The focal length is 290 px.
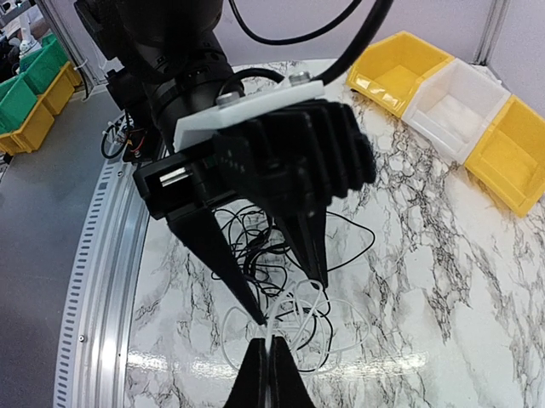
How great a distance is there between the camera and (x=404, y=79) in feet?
1.63

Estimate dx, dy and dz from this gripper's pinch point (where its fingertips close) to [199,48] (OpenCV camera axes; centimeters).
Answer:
(-3.9, -14.0, 5.6)

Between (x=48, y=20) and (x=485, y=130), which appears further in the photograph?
(x=48, y=20)

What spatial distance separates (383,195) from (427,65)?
308 millimetres

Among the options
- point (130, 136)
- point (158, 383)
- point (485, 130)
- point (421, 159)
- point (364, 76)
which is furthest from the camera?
point (130, 136)

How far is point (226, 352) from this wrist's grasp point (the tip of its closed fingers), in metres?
0.24

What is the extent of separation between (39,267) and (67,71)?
1.759 ft

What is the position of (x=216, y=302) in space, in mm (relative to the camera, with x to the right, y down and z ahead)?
(-58, 119, 333)

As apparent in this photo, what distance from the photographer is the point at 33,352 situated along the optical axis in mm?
315

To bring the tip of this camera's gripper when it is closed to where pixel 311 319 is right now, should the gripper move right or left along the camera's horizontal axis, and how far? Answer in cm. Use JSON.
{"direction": "right", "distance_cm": 5.0}

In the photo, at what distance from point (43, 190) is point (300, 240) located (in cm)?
56.6

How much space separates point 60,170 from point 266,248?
0.46 m

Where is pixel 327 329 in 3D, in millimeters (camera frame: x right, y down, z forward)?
(69, 142, 301)

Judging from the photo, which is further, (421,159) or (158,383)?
(421,159)

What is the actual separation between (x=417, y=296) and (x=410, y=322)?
33mm

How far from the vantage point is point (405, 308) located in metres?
0.30

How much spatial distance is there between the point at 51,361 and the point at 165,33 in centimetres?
45.2

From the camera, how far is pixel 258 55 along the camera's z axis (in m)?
0.62

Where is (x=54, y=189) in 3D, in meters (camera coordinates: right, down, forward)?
(-0.414, -0.024, 0.476)

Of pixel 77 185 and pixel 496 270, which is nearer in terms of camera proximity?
pixel 496 270

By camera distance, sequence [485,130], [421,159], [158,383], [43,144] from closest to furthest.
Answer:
[158,383] → [485,130] → [421,159] → [43,144]

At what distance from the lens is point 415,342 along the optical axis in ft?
0.91

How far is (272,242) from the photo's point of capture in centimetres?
36.3

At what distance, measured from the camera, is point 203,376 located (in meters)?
0.29

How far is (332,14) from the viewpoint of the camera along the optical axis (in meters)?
0.53

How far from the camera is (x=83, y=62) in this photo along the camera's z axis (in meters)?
0.59

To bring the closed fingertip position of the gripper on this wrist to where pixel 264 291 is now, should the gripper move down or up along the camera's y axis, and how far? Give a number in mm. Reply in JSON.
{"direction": "down", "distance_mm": 53}
